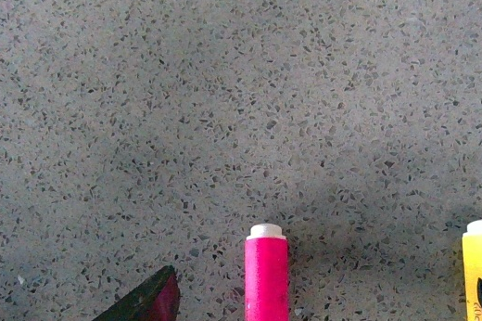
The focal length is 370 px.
Follow the gripper's pointing line: does it get within 0.9 centimetres of the pink pen at (266, 246)?
Answer:
nope
By how much should the gripper move forward to bring its tips level with the pink pen at (266, 246) in cm? Roughly is fine. Write numbers in words.
Answer:
three centimetres
